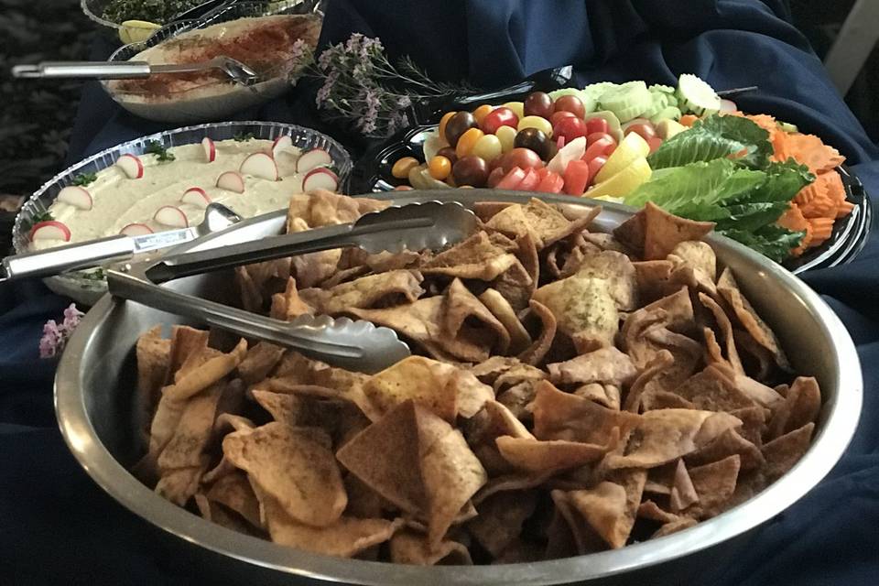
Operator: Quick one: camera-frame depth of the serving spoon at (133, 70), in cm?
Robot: 114.5cm
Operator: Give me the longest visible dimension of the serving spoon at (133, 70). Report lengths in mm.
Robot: 210mm
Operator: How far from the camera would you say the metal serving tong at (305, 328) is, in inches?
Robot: 25.4in
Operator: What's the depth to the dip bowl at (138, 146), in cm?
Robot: 113.2cm
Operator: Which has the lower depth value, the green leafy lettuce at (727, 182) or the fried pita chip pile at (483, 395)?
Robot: the fried pita chip pile
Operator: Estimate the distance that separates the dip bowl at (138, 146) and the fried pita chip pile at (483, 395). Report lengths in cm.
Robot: 59.5cm
